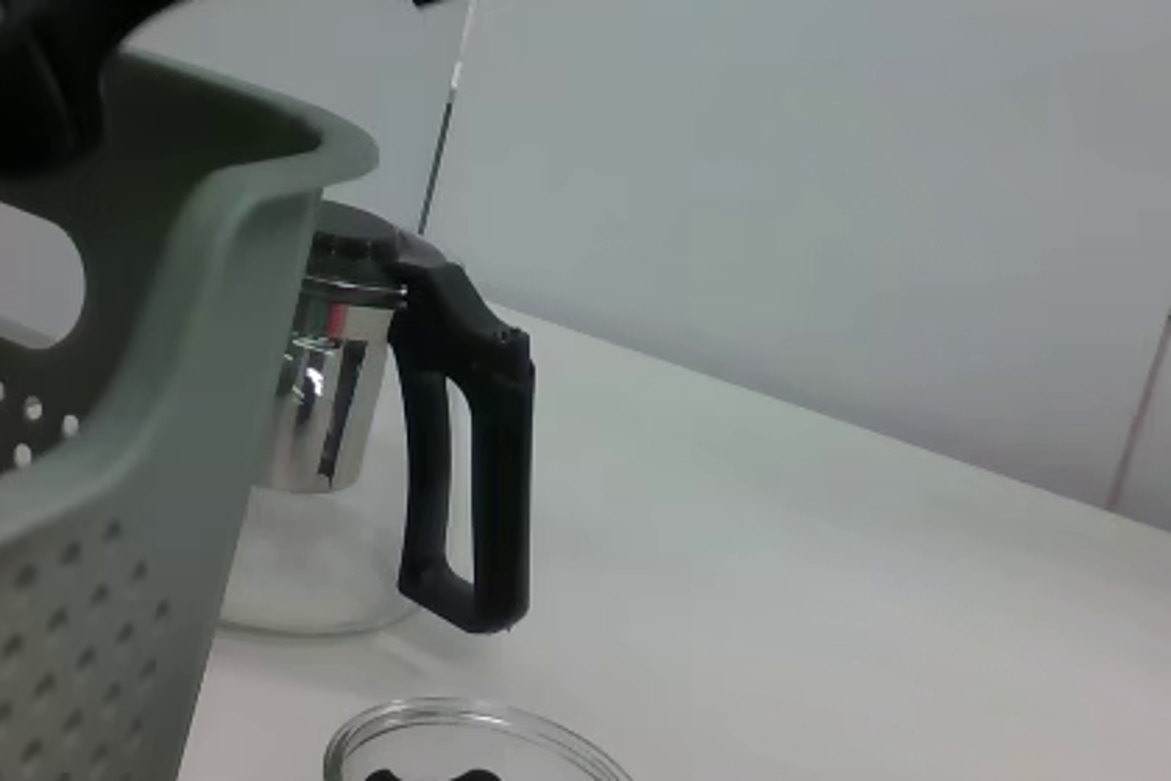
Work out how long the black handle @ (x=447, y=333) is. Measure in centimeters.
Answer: Around 10.7 centimeters
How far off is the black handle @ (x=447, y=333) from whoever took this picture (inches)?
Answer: Around 19.4 inches
